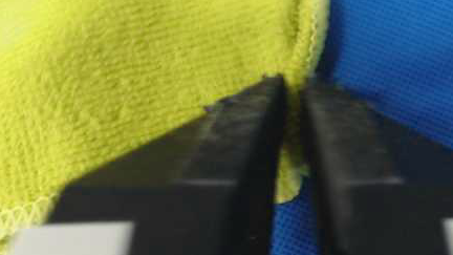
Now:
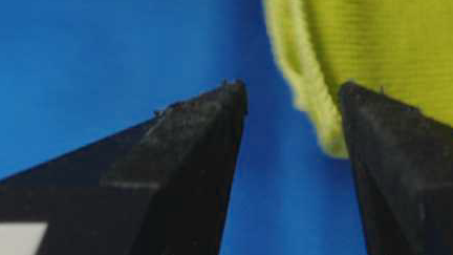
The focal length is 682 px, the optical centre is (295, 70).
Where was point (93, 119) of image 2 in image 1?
out of view
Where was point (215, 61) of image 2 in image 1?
out of view
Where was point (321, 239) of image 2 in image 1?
out of view
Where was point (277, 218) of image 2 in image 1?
out of view
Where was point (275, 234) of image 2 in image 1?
out of view
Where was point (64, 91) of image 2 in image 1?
out of view
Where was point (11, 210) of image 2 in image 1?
on the gripper
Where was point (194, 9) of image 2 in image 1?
out of view
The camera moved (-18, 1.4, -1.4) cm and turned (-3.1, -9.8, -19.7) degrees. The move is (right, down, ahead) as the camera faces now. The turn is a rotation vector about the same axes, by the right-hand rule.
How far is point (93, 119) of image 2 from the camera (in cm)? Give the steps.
Same point in image 1: out of view, so can't triangulate
Estimated depth: about 21.9 cm
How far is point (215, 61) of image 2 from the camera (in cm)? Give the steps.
Same point in image 1: out of view, so can't triangulate
Estimated depth: about 21.6 cm
